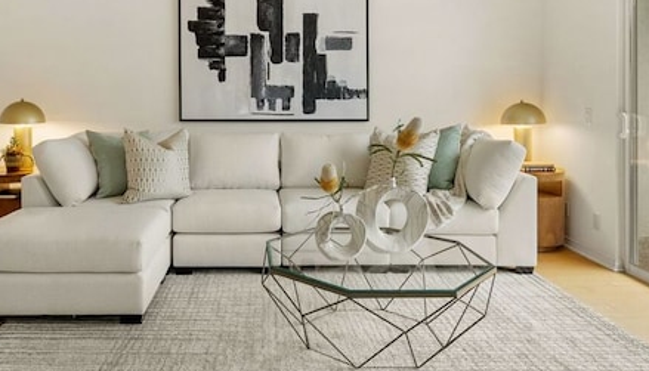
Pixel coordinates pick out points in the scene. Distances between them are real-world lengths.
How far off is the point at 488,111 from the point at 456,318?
2548 mm

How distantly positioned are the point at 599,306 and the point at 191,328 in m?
2.14

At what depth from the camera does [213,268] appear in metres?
3.91

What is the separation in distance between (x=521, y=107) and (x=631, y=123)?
0.99 m

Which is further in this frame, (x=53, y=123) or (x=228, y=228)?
(x=53, y=123)

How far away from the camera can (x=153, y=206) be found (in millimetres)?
3706

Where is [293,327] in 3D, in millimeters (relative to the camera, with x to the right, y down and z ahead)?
(-139, 629, 2703)

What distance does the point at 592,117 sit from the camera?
14.3 feet

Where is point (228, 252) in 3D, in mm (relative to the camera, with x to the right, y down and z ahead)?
(-608, 419, 3821)

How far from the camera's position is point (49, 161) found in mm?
3741

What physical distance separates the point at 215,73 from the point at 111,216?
1991 millimetres

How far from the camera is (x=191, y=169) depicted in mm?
4394

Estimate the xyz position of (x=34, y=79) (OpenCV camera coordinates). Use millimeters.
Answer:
(-2390, -878, 4902)

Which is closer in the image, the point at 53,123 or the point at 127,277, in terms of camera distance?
the point at 127,277

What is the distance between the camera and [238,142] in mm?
4507

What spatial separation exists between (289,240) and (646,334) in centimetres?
172

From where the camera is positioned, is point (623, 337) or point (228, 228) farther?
point (228, 228)

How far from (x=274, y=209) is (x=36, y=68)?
2.56 meters

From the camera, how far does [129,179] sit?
3.96 meters

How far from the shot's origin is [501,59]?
16.7ft

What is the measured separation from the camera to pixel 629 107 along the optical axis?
13.0 ft

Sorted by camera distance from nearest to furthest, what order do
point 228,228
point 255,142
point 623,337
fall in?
1. point 623,337
2. point 228,228
3. point 255,142

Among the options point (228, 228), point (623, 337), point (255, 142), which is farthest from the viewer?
point (255, 142)
